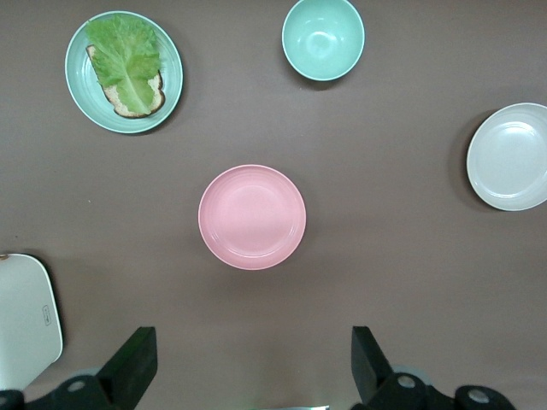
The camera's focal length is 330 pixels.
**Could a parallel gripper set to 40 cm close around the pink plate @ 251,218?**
Yes

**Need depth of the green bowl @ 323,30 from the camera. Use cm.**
56.9

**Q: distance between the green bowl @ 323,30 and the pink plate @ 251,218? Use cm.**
35.7

